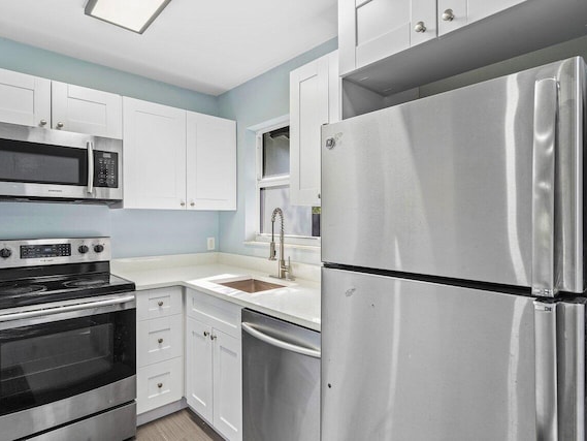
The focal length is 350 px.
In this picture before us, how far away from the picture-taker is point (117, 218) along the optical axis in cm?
264

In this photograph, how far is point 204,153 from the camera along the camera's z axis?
279cm

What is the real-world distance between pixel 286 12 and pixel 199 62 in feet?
2.89

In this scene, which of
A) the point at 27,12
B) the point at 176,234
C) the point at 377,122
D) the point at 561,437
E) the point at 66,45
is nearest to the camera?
the point at 561,437

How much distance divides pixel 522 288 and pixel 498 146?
32 cm

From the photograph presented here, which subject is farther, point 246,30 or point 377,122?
point 246,30

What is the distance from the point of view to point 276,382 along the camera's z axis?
5.11 feet

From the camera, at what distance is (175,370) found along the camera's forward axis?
234 centimetres

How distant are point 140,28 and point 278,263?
5.49 feet

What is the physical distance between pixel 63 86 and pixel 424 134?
220 cm

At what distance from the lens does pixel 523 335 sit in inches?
29.6

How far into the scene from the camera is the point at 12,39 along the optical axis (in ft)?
7.30

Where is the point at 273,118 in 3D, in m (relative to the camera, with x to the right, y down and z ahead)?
(-0.15, -0.76, 2.63)

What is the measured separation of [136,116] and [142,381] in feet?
5.72

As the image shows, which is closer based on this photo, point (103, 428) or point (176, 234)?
point (103, 428)

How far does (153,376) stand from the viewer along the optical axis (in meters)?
2.24

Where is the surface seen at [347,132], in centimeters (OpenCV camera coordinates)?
(17, -28, 113)

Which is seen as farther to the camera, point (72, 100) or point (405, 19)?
point (72, 100)

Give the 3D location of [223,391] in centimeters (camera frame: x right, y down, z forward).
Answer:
(-39, 96, 198)

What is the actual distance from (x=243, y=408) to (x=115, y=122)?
1.93 metres

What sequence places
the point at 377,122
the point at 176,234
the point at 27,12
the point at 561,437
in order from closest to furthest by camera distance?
the point at 561,437, the point at 377,122, the point at 27,12, the point at 176,234

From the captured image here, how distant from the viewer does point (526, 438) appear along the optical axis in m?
0.75

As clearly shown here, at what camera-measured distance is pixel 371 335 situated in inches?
41.3
